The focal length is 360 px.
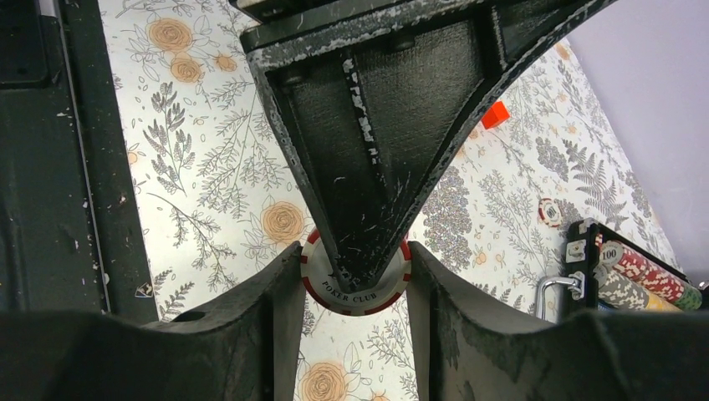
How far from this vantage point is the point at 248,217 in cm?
32.4

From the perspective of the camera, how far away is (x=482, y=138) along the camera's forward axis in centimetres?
47.5

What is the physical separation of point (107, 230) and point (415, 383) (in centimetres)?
29.4

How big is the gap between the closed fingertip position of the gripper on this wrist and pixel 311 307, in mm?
190

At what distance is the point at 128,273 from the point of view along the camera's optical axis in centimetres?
27.7

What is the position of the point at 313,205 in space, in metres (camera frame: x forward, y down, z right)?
(0.111, 0.000, -0.014)

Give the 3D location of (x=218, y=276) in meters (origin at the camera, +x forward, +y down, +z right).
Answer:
(0.299, 0.059, -0.116)

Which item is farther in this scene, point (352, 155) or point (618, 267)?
point (618, 267)

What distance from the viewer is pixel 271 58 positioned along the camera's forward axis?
0.084 m

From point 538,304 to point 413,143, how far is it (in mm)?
393

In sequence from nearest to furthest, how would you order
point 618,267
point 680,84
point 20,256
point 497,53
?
point 497,53, point 20,256, point 618,267, point 680,84

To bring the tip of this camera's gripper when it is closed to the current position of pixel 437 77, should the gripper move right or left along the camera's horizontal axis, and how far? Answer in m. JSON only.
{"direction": "right", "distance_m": 0.022}

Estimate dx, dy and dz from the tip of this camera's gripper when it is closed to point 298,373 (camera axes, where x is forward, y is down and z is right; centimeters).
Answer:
(15.0, 12.2, -4.8)

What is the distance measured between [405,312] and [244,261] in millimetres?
162

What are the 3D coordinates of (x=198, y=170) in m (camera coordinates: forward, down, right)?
(0.320, -0.030, -0.142)

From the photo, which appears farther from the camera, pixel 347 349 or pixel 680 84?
pixel 680 84

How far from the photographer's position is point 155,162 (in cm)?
30.8

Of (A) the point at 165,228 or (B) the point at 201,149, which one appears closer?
(A) the point at 165,228

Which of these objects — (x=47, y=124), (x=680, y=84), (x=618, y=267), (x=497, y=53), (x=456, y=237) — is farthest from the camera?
(x=680, y=84)

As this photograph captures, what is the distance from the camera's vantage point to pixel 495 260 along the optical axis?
418mm

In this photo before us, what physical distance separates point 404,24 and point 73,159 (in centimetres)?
31.1

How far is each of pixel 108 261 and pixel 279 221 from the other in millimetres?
136

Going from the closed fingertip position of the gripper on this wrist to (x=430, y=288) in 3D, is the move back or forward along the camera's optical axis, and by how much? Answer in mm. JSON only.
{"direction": "back", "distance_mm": 53}

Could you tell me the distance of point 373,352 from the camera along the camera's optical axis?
329 mm

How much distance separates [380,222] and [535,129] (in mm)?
496

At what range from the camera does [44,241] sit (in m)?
0.260

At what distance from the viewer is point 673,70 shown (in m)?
0.529
